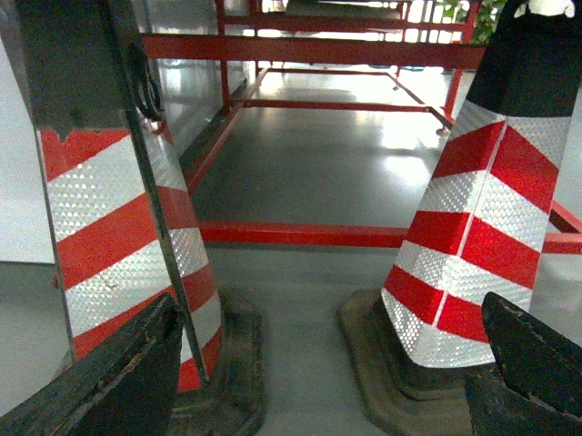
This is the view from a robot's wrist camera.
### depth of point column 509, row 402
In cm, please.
8.6 centimeters.

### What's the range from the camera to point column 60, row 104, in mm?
Somewhere near 378 millimeters.

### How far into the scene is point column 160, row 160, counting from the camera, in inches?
Depth: 17.5 inches.

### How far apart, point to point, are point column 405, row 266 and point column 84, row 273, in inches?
Looks like 20.0 inches.

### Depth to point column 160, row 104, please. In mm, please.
431 millimeters or so.

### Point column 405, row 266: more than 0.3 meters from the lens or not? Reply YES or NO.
YES

